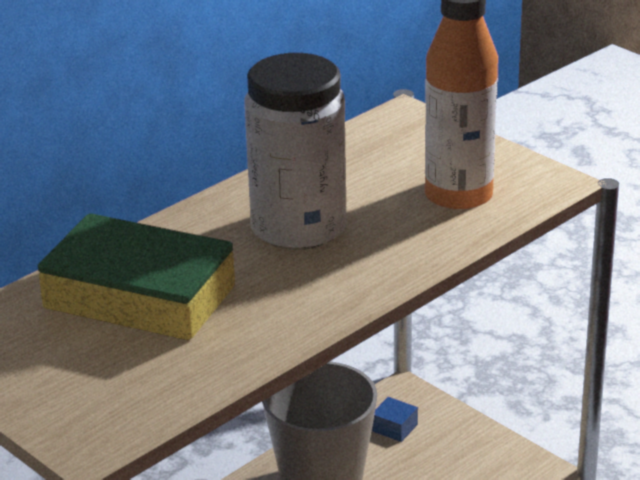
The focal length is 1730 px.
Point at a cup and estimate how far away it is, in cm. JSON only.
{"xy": [320, 409], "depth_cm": 137.6}
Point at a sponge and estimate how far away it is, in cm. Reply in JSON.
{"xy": [137, 275], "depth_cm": 108.8}
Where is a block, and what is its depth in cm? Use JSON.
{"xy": [395, 419], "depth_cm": 141.4}
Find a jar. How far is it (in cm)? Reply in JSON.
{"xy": [296, 150], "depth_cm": 112.6}
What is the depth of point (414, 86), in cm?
207.6
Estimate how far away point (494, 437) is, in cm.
142.1
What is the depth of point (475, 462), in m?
1.394
